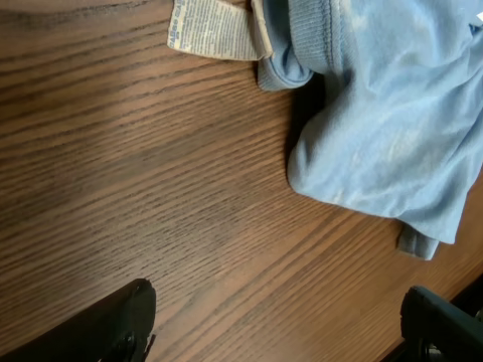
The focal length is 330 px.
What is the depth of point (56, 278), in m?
0.15
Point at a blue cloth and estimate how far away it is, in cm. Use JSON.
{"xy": [387, 155], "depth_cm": 22.4}
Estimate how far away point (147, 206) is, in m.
0.16
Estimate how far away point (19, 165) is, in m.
0.13
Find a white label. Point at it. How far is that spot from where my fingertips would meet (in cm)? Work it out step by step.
Where the fingertips would meet: at (277, 297), depth ≈ 9.5 cm
White label: at (215, 30), depth ≈ 15.2 cm
Forward = object depth - fingertip depth = 15.2 - 9.5 = 5.7 cm
Right of the fingertips ≈ -2.9 cm
Down from the fingertips ≈ -10.4 cm
Straight-line distance = sqrt(forward^2 + right^2 + down^2) = sqrt(5.7^2 + (-2.9)^2 + (-10.4)^2) = 12.2 cm
